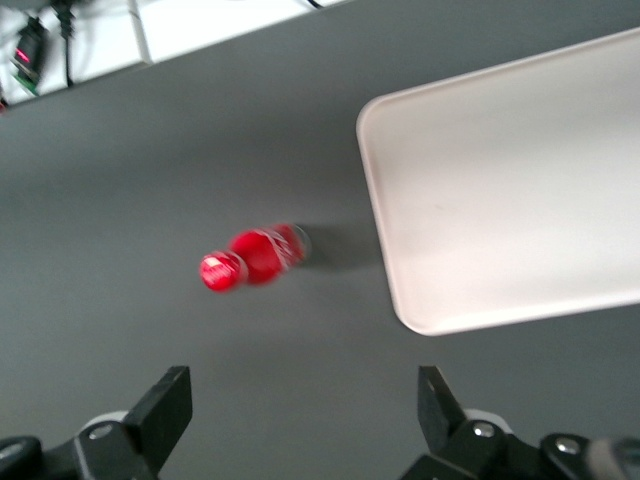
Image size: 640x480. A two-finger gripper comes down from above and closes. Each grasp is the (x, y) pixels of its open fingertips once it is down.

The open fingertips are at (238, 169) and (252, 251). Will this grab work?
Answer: No

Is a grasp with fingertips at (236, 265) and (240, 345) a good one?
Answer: No

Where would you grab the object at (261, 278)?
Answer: [[239, 225], [247, 309]]

